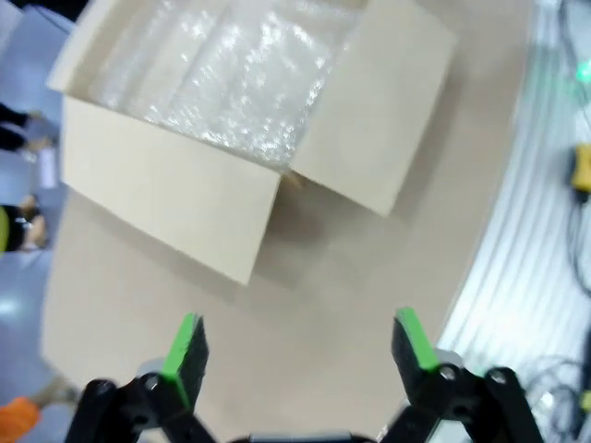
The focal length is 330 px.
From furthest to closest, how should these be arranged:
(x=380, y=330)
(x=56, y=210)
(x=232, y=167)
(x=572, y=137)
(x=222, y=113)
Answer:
(x=56, y=210) → (x=572, y=137) → (x=222, y=113) → (x=380, y=330) → (x=232, y=167)

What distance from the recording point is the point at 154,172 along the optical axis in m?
0.350

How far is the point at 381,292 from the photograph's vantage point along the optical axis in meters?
0.382

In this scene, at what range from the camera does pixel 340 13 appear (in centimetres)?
37.4

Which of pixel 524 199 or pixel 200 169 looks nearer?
pixel 200 169

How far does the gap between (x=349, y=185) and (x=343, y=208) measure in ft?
0.254

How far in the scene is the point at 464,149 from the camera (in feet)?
1.193

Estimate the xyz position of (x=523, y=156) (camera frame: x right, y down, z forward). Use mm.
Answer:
(393, -121, 475)

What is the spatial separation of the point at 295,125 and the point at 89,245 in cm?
36.9

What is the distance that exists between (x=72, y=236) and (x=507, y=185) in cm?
73.1

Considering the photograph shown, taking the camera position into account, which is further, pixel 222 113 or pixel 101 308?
pixel 101 308

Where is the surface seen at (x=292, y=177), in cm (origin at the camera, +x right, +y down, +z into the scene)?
(-0.3, -5.1, 34.8)

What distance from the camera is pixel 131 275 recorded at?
1.465 ft

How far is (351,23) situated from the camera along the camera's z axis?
1.229 feet

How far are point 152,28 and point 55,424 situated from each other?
2.430 m

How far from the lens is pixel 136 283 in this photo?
445 mm

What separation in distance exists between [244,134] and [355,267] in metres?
0.213

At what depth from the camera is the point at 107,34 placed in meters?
0.386

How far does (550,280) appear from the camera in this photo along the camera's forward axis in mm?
461

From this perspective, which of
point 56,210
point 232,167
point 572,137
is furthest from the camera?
point 56,210

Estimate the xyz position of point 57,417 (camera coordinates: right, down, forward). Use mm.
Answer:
(-1566, 1262, 1539)

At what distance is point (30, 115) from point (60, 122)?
0.252m
